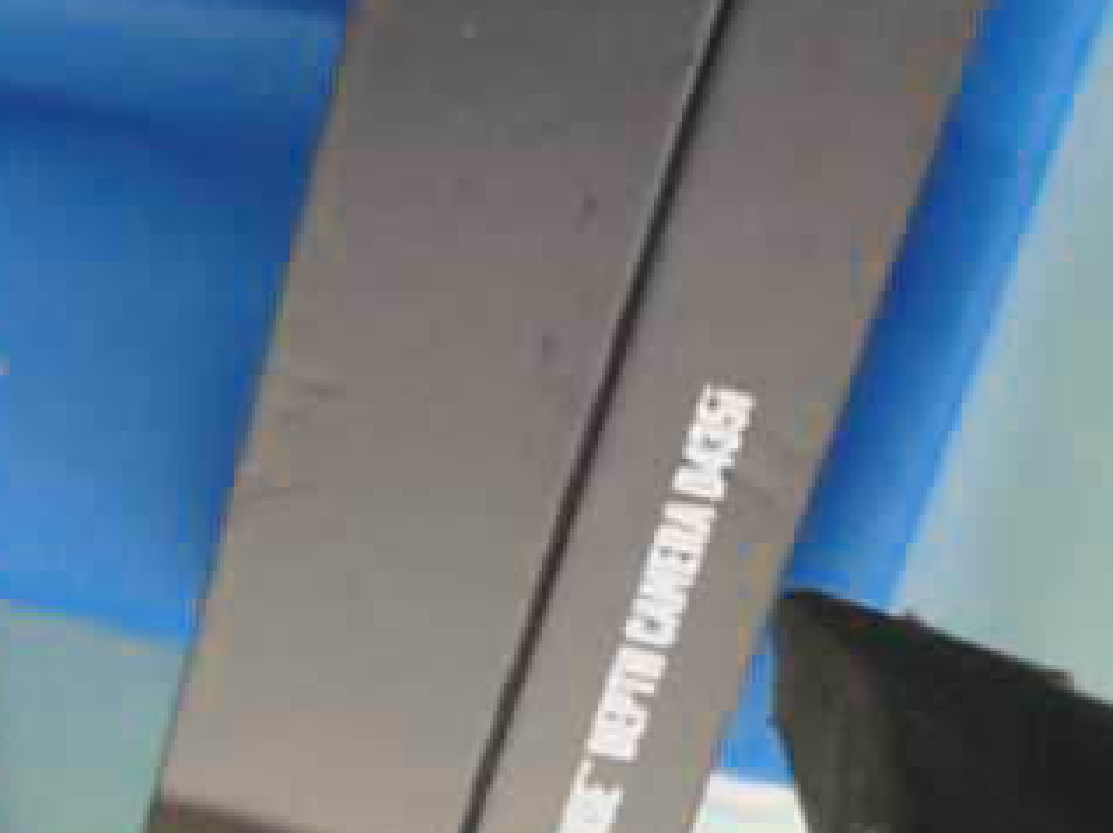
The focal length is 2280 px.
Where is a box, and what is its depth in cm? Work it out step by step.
Pixel: (579, 369)
Endpoints: (282, 305), (828, 447)
Span in the image = sqrt((828 - 282)**2 + (447 - 305)**2) = 564 px
Actual span ~ 5.1 cm
Distance = focal length * actual span / span in the image = 2280 * 5.1 / 564 = 20.6 cm
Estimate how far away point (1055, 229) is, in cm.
28.2
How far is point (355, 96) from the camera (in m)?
0.200
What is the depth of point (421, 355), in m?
0.207
